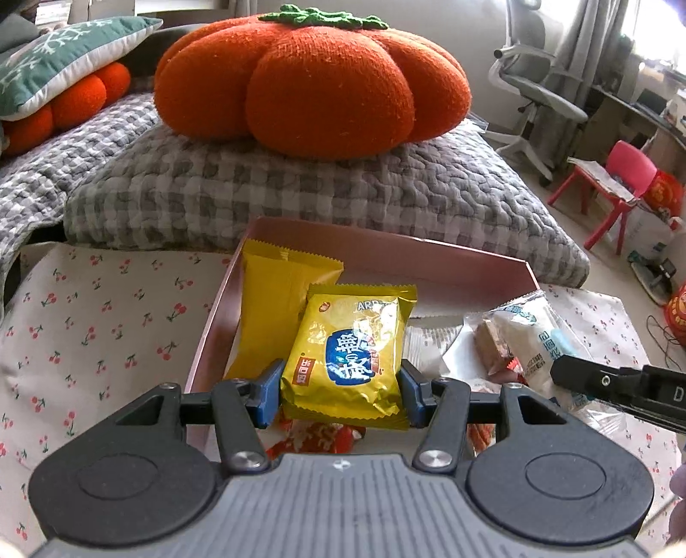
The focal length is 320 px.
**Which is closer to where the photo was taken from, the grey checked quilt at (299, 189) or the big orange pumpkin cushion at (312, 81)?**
big orange pumpkin cushion

